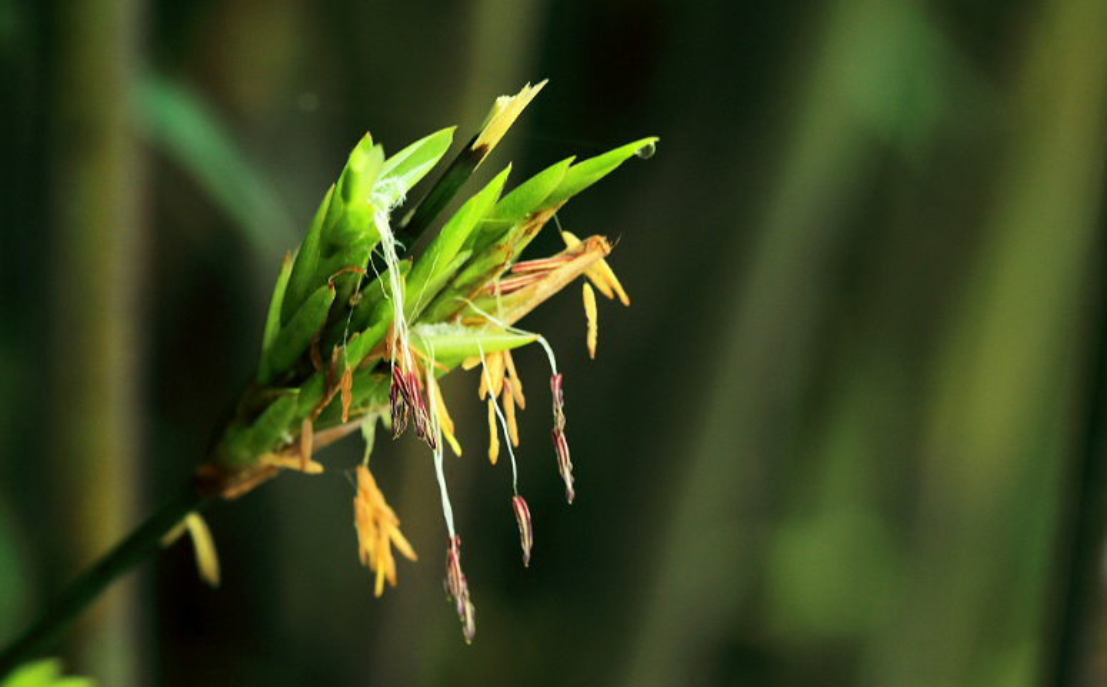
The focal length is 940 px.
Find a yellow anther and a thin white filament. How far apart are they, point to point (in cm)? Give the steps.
Yellow anther: pixel (377, 530), depth ≈ 7.5 cm
Thin white filament: pixel (437, 442), depth ≈ 6.4 cm
Offset across the image ≈ 1.0 cm
Depth offset = 7.5 - 6.4 = 1.1 cm
Total distance = √(offset across the image² + depth offset²) = √(1.0² + 1.1²) = 1.5 cm
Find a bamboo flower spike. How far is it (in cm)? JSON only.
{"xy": [413, 330], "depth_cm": 6.2}
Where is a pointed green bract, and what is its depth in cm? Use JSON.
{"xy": [452, 242], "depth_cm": 6.0}
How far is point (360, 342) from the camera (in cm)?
6.0
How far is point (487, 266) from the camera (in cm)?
6.2
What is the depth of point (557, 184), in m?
0.06
